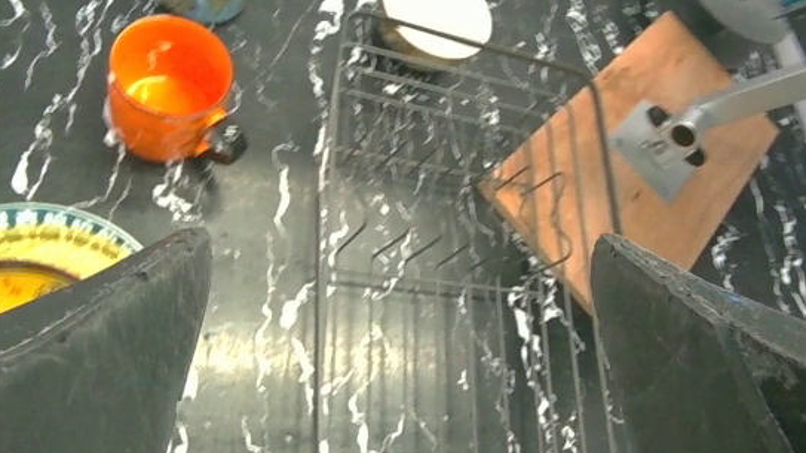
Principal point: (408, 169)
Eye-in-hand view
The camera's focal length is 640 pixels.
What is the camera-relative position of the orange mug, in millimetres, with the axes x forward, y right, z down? (461, -169, -32)
